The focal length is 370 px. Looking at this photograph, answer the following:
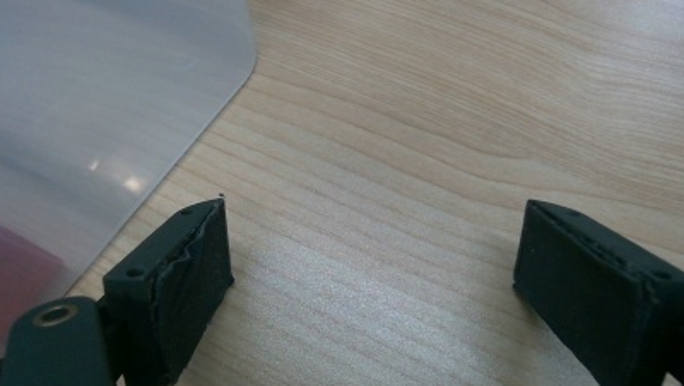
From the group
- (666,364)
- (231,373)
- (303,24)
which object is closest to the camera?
(666,364)

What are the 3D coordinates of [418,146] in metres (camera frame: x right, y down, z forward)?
(0.026, -0.016, 0.126)

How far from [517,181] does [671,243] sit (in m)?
0.046

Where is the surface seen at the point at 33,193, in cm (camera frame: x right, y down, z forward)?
(-9.6, 0.0, 11.4)

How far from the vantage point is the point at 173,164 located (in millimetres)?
120

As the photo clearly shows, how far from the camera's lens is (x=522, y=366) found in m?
0.093

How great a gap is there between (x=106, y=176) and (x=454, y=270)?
0.110 meters

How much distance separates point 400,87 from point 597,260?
0.300 feet

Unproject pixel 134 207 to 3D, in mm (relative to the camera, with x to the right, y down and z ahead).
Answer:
(-63, 4, 112)

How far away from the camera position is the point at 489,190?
11.8cm

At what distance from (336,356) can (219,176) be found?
0.213ft

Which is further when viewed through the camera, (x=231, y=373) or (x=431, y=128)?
(x=431, y=128)

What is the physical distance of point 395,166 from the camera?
0.399ft

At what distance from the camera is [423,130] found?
129 millimetres

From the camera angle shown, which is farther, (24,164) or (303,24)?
(303,24)

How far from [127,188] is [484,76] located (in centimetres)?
13.1

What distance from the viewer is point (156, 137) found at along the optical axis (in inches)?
4.92

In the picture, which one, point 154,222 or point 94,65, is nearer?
point 154,222

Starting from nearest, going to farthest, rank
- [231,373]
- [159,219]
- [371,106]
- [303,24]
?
[231,373], [159,219], [371,106], [303,24]

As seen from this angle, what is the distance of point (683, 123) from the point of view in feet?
0.428

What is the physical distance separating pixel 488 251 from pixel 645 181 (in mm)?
60

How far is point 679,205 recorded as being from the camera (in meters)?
0.116

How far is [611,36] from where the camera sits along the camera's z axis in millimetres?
152
